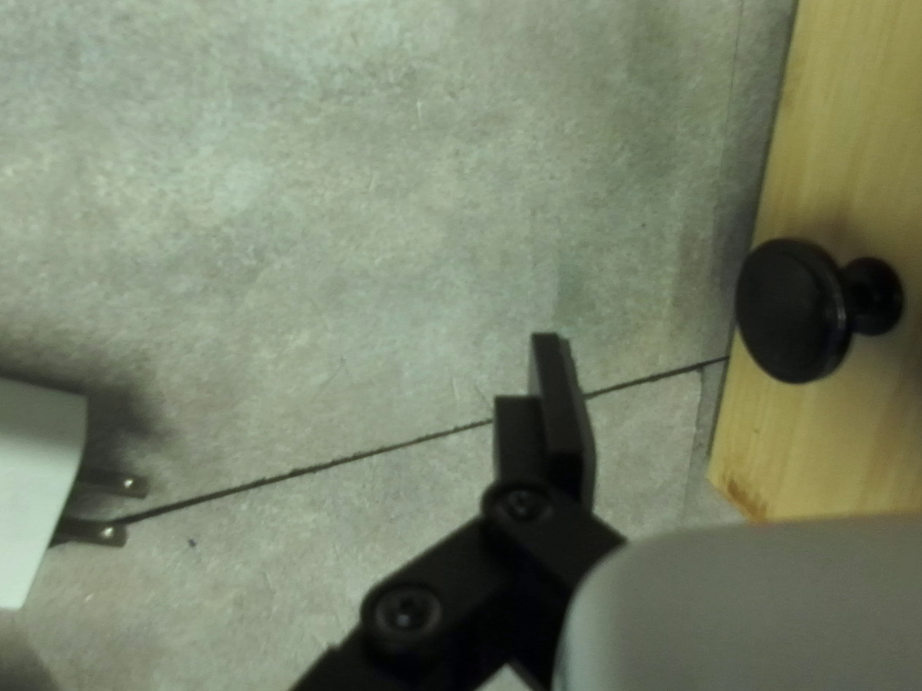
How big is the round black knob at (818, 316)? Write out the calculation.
Actual size ≈ 3.3 cm
Edges: (735, 296), (884, 333)
Size in the image = √((884 - 735)² + (333 - 296)²) = 154 px
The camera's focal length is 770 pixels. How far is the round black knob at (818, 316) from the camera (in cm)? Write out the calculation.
Distance = focal length × actual size / size in the image = 770 × 3.3 / 154 = 16.5 cm
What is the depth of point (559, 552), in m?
0.098
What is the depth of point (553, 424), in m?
0.118
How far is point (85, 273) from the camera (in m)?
0.148
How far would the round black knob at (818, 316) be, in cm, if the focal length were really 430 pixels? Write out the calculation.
Distance = focal length × actual size / size in the image = 430 × 3.3 / 154 = 9.2 cm
